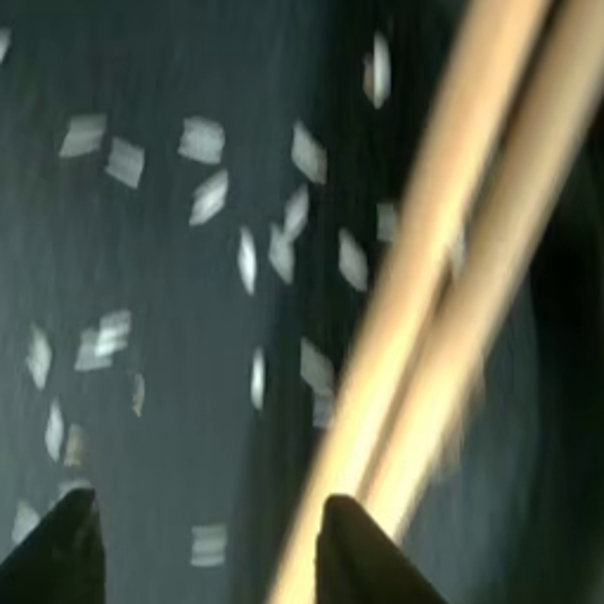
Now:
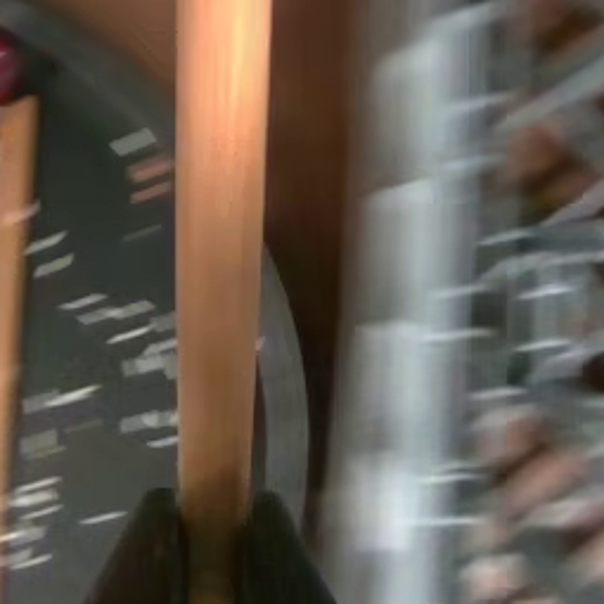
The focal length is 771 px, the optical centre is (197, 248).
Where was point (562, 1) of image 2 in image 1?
out of view
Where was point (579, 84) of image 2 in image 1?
out of view
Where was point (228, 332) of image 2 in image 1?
moved
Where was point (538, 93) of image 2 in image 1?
out of view
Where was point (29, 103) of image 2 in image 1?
out of view
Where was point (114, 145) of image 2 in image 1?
out of view
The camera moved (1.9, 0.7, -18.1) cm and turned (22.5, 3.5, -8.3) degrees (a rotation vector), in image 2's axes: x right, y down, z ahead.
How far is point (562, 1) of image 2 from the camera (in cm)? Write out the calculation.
Match in image 1: out of view, so can't triangulate
Estimated depth ≈ 27.3 cm
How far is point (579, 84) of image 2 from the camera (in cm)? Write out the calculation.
Match in image 1: out of view, so can't triangulate
Estimated depth ≈ 27.4 cm
